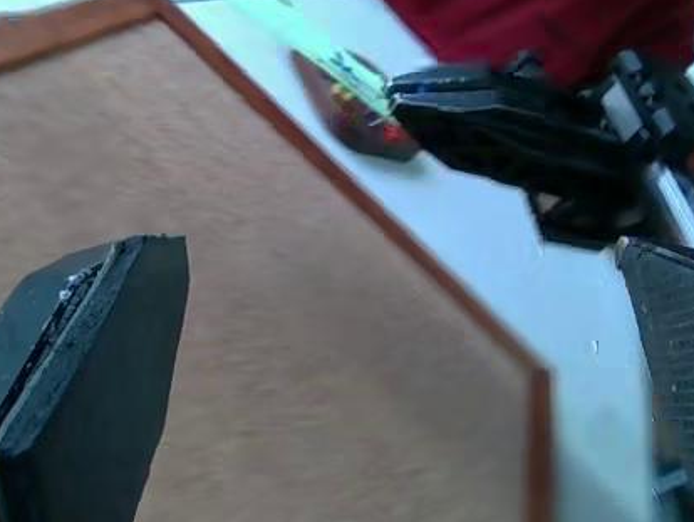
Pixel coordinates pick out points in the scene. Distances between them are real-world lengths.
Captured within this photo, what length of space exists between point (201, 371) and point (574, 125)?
137 millimetres

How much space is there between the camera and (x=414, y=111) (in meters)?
0.19

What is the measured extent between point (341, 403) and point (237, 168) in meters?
0.11

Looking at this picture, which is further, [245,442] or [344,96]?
[344,96]

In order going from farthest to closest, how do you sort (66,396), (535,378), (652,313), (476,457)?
(535,378) > (476,457) > (652,313) > (66,396)

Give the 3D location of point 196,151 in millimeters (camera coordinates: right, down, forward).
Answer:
(-63, -46, 273)

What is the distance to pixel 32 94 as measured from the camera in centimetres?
22.7

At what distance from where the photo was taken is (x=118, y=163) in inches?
9.33

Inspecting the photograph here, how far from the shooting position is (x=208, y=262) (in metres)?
0.24

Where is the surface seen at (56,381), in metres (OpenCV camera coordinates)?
(-0.028, 0.012, 0.063)

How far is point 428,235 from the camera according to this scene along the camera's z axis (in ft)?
1.18

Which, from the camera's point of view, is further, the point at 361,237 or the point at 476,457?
the point at 361,237

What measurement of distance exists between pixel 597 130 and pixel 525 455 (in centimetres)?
15.9

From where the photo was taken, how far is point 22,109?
219mm

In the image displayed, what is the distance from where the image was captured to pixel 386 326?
0.29 meters

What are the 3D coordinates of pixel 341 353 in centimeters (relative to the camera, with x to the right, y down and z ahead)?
(-0.2, 3.5, 25.9)

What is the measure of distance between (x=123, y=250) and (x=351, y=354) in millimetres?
185

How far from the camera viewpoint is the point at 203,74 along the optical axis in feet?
1.03

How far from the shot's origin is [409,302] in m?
0.32

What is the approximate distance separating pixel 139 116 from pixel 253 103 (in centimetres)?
7.9

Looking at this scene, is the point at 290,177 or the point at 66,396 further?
the point at 290,177

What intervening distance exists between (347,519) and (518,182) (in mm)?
118

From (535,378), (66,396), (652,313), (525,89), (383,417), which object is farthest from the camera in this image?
(535,378)
